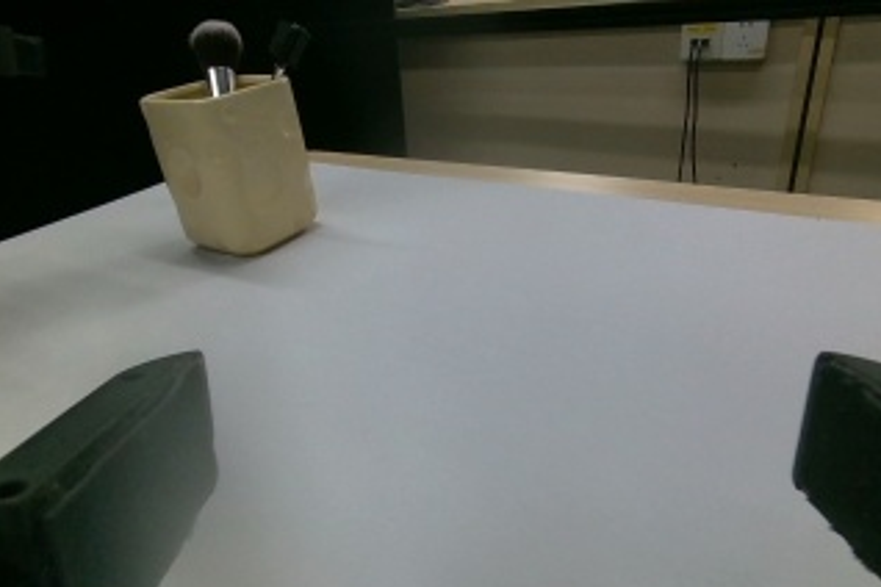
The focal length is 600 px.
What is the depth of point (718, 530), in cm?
19.0
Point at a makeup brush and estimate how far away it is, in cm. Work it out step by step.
Pixel: (214, 40)
Edges: (201, 63), (242, 46)
Span in pixels = √((242 - 201)² + (63 - 46)²) = 44 px
Real span ≈ 3.0 cm
Depth = focal length × real span / span in pixels = 600 × 3.0 / 44 = 40.9 cm
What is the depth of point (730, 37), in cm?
124.6
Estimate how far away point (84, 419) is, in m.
0.07
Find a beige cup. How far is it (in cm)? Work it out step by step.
Pixel: (231, 145)
Edges: (215, 97), (257, 252)
Span in pixels = √((257 - 215)² + (252 - 97)²) = 161 px
Real span ≈ 10.3 cm
Depth = focal length × real span / span in pixels = 600 × 10.3 / 161 = 38.4 cm
